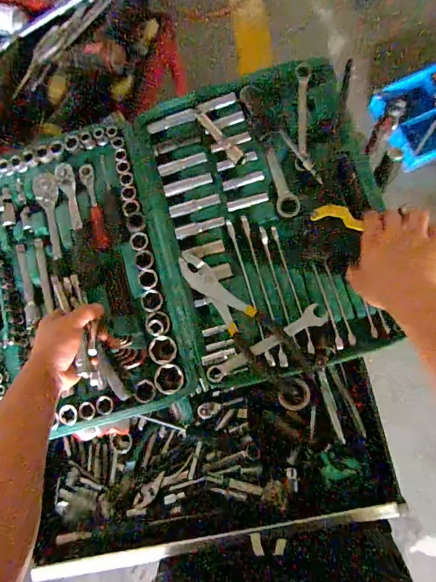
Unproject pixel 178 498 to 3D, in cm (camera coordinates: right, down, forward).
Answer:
(-7.2, 37.8, 64.2)

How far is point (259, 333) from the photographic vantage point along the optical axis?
505 millimetres

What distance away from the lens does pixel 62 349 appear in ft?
1.486

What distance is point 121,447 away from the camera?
657 millimetres

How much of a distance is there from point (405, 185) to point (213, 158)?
1.182 metres

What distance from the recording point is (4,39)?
2.461 feet

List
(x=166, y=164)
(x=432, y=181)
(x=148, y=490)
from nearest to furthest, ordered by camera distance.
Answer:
1. (x=166, y=164)
2. (x=148, y=490)
3. (x=432, y=181)

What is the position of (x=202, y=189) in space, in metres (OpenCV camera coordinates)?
(-0.024, -0.156, 0.546)

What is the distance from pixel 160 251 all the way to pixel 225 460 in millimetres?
398

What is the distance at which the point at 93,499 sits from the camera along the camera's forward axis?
65.5 cm

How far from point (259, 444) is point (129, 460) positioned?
24.4 centimetres

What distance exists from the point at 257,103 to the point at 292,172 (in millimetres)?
129

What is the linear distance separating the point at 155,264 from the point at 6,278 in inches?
9.38

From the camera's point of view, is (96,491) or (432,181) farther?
(432,181)

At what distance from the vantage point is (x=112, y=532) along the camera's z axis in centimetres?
64.3

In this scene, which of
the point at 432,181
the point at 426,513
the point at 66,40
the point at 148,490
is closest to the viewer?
the point at 148,490

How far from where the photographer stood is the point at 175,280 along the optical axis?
0.517 metres

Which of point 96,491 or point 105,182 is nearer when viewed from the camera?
point 105,182

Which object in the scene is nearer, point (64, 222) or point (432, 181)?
point (64, 222)

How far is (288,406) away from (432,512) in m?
0.955

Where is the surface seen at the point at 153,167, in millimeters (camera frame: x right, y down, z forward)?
(-100, -191, 554)

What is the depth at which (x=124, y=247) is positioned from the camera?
1.748 feet

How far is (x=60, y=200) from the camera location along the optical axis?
1.871 ft
